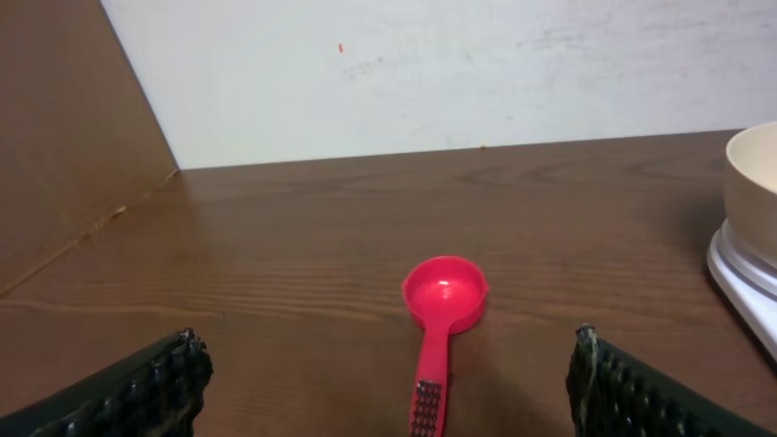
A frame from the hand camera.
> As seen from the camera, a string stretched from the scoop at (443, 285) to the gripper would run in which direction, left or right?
left
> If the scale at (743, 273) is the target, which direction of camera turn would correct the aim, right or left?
right
